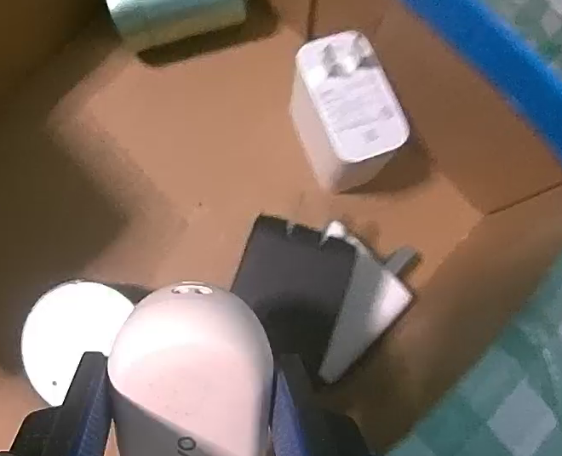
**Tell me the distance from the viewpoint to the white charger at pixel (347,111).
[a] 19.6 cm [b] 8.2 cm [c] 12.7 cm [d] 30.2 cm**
[a]

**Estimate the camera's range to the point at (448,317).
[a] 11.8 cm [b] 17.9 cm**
[b]

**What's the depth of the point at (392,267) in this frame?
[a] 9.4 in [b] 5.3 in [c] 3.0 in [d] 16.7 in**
[a]

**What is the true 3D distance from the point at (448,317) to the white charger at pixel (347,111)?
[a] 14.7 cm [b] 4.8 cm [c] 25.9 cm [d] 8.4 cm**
[d]

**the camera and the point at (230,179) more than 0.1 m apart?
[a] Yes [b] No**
[a]

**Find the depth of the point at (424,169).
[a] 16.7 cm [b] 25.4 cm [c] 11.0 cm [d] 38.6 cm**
[b]

